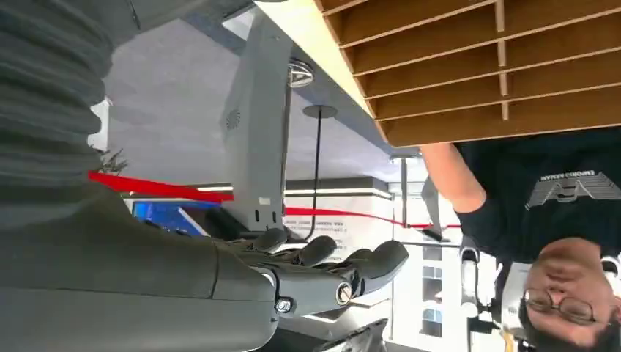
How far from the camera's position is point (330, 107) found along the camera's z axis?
8.328ft

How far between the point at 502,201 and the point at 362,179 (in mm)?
4134

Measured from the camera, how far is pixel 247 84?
4.633 feet

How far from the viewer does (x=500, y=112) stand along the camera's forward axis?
0.240 meters

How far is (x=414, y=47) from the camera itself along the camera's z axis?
0.214 metres

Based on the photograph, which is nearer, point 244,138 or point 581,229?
point 581,229

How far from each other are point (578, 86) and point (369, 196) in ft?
15.261

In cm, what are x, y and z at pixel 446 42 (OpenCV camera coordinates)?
(8.7, -8.7, 20.2)

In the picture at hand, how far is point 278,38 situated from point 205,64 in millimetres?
731

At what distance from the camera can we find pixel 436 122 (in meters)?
0.264

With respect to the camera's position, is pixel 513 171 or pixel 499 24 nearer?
pixel 499 24

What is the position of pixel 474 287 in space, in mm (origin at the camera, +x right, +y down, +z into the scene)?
(837, 562, 1615)

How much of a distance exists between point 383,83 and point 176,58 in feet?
6.879

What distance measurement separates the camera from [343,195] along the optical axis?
4.867 meters

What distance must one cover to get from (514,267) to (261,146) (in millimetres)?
1310

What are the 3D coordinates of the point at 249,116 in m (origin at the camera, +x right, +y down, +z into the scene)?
(-0.264, -0.263, 1.360)

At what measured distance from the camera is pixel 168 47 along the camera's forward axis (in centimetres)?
188.6

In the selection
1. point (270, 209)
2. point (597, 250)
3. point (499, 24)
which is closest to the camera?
point (499, 24)

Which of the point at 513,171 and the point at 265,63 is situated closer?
the point at 513,171

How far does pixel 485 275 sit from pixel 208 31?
195.4cm

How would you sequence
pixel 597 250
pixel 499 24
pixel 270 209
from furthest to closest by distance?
pixel 270 209
pixel 597 250
pixel 499 24

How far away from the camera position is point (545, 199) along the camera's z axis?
2.377 feet

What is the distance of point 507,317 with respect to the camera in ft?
4.783
